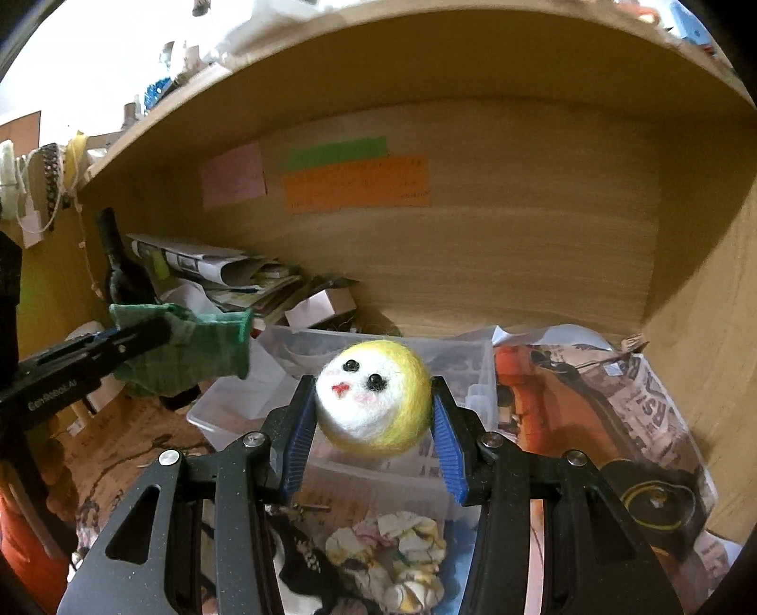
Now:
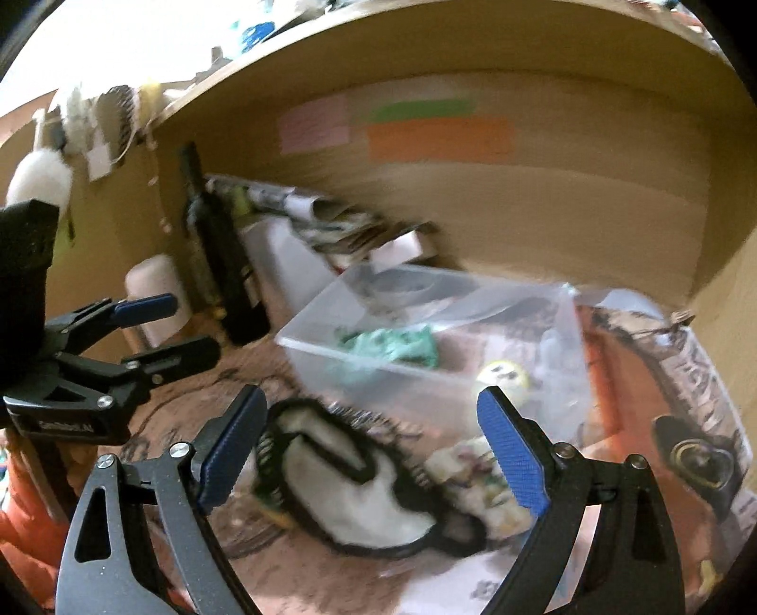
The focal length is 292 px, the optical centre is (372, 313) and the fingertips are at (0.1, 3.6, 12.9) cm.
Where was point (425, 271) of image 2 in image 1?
[335, 335]
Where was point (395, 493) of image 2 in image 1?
[284, 577]
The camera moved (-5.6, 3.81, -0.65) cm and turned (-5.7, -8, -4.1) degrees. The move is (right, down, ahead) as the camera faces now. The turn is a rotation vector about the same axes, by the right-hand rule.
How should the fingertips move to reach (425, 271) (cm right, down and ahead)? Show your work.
Same point in image 1: (335, 335)
Lens distortion: small
Corrected for the turn = (335, 335) rotated by (5.7, 8, 4.1) degrees = (376, 305)
Disparity in x = 376 - 425 = -49 px
Pixels from centre = 376 - 372 = 4 px
Depth = (focal length * move right - pixels from centre * move ahead) / disparity = (292 * (-5.6) - 4 * (-0.65)) / (-49) = (-1635.2 - (-2.6)) / (-49) = -1632.6 / (-49) = 33.3 cm
Right of the camera = (x - centre x) * depth / focal length = (425 - 372) * 33.3 / 292 = 6.0 cm
Down from the camera = (y - centre y) * depth / focal length = (271 - 313) * 33.3 / 292 = -4.8 cm
Offset = (right, down, depth) - fingertips = (6.0, -4.8, 33.3) - (0.1, 3.6, 12.9) = (5.9, -8.4, 20.4) cm
Between the fingers? no
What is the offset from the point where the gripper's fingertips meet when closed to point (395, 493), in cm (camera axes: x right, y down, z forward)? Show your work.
Same point in image 1: (284, 577)
Lens distortion: too large to triangulate
Estimated depth ≈ 14.1 cm
Right of the camera ≈ 1.3 cm
Down from the camera ≈ 10.2 cm
Offset = (right, down, depth) - fingertips = (1.3, 10.2, 14.1) - (0.1, 3.6, 12.9) = (1.2, 6.6, 1.2) cm
Between the fingers? no
